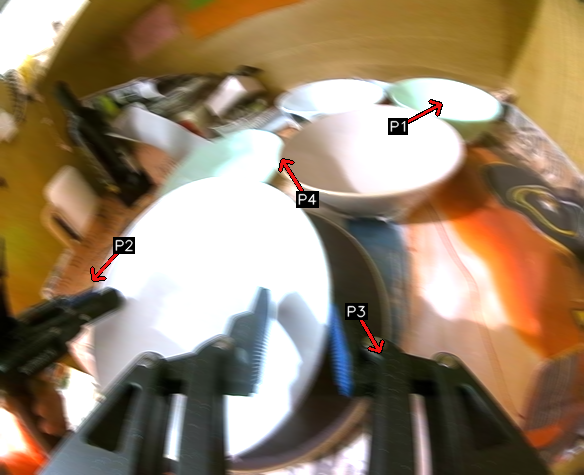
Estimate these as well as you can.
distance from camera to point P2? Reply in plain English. It's roughly 10.4 inches from the lens.
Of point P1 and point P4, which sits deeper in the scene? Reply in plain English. Point P1 is deeper.
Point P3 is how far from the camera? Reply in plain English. The depth is 2.9 inches.
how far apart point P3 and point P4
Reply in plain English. 6.6 inches or so.
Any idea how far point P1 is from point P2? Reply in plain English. It comes to 22.0 inches.
